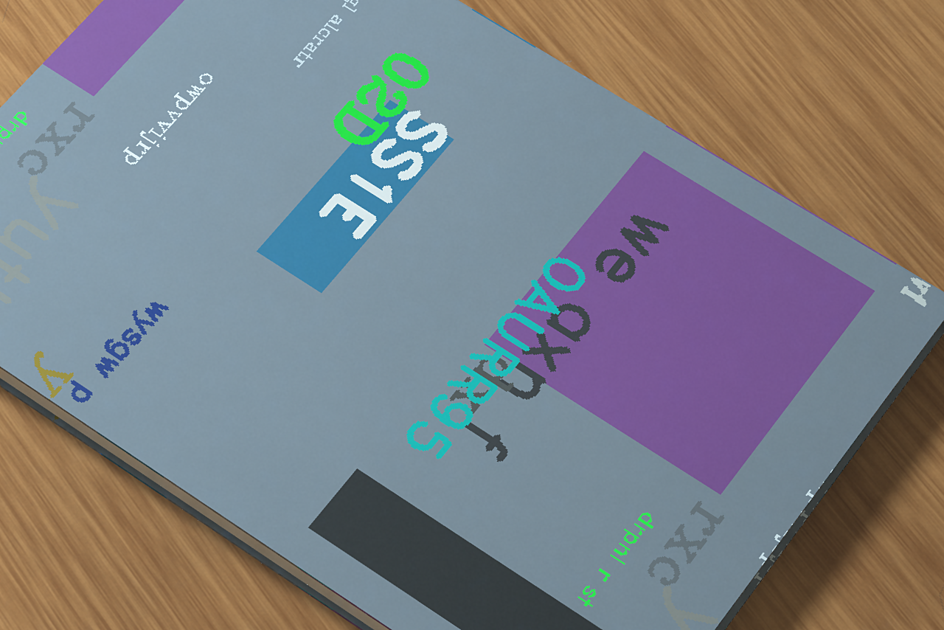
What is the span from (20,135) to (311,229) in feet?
0.254

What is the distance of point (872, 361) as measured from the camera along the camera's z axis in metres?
0.751

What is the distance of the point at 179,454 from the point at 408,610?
67 millimetres

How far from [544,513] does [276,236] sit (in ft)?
0.324

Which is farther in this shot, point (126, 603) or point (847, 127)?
point (847, 127)

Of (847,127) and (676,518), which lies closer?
(676,518)

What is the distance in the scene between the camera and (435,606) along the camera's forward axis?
0.716 meters

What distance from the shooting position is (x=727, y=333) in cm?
75.3

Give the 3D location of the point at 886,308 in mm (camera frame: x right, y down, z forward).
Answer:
(101, -2, 758)

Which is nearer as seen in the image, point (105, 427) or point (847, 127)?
point (105, 427)

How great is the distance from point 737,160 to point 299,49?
0.115m

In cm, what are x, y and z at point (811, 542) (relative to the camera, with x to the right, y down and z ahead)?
(8.0, 5.4, 74.0)

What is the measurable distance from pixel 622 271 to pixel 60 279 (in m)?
0.137

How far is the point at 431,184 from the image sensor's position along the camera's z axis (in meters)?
0.772

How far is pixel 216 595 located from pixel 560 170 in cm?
13.8

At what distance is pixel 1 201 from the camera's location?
767mm

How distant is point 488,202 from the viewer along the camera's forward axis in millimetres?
770

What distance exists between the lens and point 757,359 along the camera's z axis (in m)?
0.750

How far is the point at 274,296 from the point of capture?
2.478ft

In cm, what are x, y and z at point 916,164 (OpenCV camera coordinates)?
(11.3, -3.8, 79.3)

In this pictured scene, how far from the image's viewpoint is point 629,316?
2.478 feet
